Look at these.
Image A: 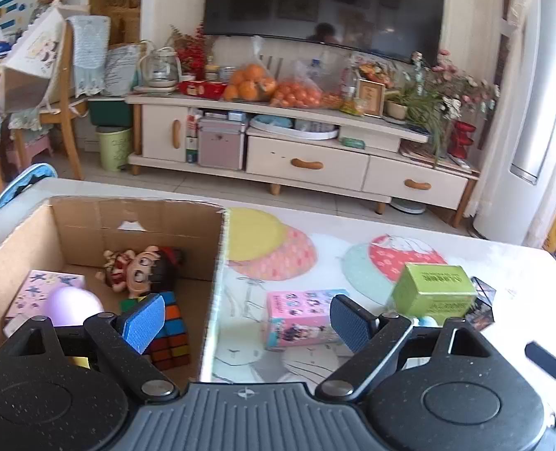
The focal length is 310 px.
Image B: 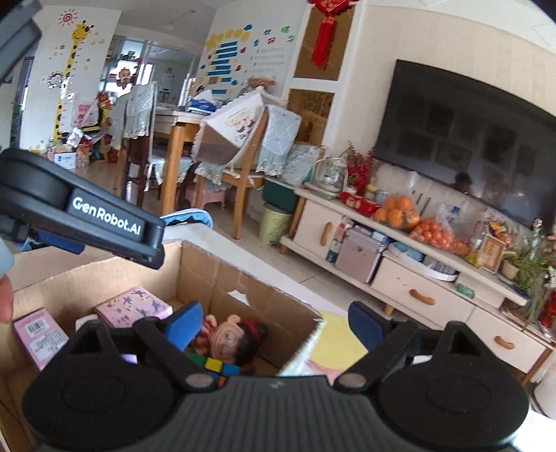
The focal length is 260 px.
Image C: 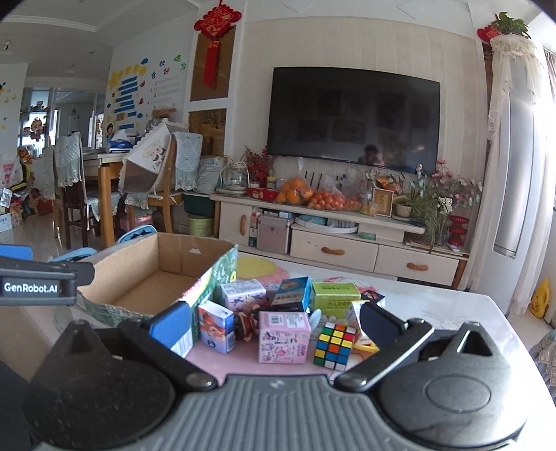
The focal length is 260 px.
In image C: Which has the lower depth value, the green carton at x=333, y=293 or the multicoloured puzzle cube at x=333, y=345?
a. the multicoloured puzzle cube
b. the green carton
a.
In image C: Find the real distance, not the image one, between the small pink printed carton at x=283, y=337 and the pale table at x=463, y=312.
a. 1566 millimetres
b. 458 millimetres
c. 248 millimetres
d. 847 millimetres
b.
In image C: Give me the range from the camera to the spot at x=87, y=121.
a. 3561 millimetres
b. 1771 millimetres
a.
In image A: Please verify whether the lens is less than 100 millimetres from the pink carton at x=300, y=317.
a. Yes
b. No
b.
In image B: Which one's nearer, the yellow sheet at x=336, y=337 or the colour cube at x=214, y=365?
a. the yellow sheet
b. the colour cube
b.
